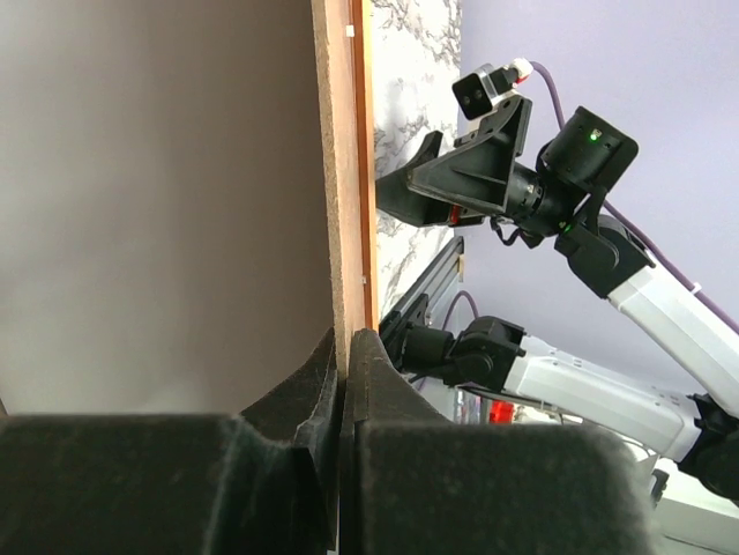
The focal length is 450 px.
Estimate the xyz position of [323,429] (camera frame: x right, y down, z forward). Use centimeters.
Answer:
(-0.8, 2.3, 7.1)

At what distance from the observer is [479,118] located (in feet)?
1.522

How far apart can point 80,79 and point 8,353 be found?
11.1cm

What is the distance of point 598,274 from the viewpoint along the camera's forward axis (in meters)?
0.439

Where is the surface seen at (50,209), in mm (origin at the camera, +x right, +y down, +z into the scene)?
(-127, -29, 177)

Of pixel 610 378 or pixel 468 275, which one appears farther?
pixel 468 275

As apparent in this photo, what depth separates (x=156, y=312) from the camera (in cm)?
23.2

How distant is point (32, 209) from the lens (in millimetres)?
171

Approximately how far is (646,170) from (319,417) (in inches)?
29.28

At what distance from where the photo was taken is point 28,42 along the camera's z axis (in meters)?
0.162

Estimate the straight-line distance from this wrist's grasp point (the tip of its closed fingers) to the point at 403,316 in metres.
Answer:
0.451

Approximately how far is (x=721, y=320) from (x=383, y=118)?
0.384m

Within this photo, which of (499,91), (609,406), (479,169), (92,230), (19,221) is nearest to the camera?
(19,221)

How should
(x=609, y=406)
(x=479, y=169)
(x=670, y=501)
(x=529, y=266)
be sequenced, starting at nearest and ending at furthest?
(x=479, y=169) < (x=609, y=406) < (x=529, y=266) < (x=670, y=501)

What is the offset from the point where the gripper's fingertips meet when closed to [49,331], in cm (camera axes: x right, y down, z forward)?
(-12.6, 0.1, 3.4)

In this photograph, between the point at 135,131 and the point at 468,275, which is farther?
the point at 468,275

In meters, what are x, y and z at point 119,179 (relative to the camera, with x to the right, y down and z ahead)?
(-0.114, -0.047, 0.202)

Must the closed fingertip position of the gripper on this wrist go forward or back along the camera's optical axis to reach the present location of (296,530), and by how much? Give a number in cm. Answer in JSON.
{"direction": "back", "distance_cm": 9.1}

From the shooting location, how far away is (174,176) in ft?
0.753

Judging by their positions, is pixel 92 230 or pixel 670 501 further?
pixel 670 501

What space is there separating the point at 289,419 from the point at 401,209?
15.06 inches

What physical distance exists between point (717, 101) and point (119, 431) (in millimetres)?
783

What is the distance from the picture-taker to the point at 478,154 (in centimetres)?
37.1

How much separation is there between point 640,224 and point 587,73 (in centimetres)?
24.3

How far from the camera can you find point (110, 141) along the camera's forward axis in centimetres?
19.5

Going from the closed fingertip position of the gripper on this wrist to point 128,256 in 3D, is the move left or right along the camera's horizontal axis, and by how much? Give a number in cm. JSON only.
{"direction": "left", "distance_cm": 10.9}

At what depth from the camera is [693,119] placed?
0.617 m
